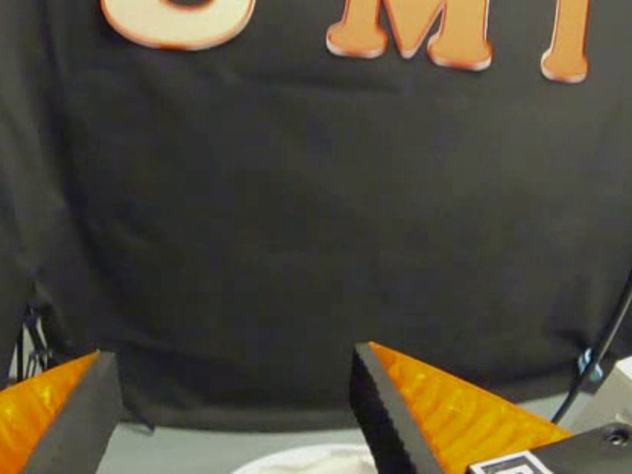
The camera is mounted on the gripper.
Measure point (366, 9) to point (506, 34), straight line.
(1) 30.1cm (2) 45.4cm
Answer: 1
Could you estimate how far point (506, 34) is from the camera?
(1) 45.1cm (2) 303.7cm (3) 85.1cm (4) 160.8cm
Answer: 3
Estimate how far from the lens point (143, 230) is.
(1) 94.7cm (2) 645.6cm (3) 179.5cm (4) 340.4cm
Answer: 1
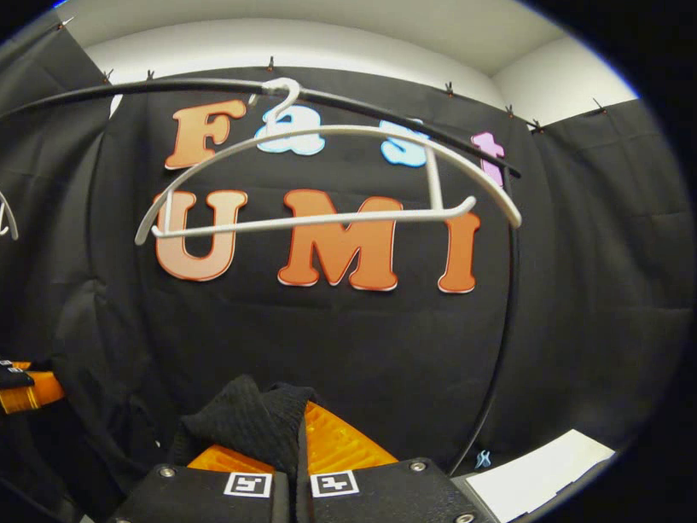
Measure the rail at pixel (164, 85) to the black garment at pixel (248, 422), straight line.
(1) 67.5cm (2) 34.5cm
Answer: 2
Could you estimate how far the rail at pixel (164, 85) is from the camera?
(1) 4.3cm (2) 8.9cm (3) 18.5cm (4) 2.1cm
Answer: 3
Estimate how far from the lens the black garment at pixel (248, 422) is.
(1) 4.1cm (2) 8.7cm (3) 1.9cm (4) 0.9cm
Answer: 2
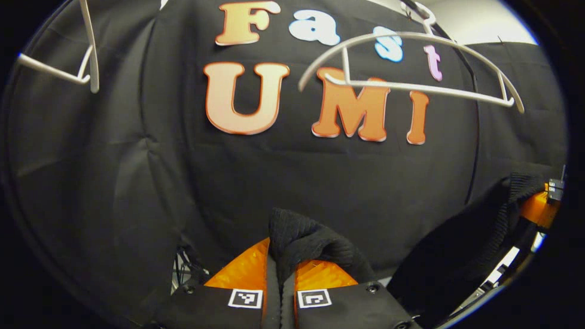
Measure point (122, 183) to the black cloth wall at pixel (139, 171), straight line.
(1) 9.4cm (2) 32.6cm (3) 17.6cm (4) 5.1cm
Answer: 1
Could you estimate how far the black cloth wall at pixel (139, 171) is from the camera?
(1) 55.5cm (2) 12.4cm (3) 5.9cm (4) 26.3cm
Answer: 1
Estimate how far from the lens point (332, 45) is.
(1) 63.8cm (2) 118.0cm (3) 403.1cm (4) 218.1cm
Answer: 1
